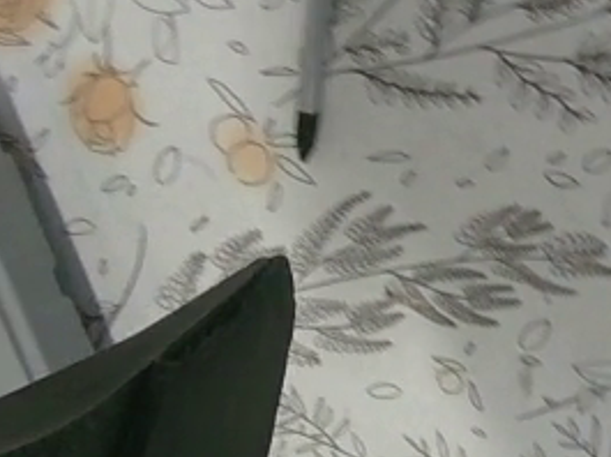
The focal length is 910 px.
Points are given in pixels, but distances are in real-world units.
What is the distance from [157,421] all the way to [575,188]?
0.12 metres

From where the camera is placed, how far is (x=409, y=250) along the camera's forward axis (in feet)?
0.66

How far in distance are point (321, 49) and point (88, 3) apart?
58 mm

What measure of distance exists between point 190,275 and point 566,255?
0.09m

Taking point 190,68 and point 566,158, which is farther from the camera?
point 190,68

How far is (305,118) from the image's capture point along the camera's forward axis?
0.650ft

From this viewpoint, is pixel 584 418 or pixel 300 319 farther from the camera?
pixel 300 319

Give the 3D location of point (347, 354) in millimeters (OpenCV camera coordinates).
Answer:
(10, 29, 216)

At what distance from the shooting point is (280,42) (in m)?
0.20

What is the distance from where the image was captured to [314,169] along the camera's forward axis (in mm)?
205

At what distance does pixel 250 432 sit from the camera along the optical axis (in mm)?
130

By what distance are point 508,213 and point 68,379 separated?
0.11 meters

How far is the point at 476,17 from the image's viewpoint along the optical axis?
0.592ft

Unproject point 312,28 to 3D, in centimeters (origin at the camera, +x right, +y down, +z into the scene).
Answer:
(0.2, -4.2, 19.3)

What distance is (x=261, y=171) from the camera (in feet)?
0.69

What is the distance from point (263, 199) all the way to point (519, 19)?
0.07m

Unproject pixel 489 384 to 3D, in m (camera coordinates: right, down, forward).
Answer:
(0.042, 0.035, 0.204)

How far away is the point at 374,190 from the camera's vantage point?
201 millimetres

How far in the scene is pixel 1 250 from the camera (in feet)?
0.71

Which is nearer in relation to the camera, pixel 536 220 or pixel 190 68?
pixel 536 220
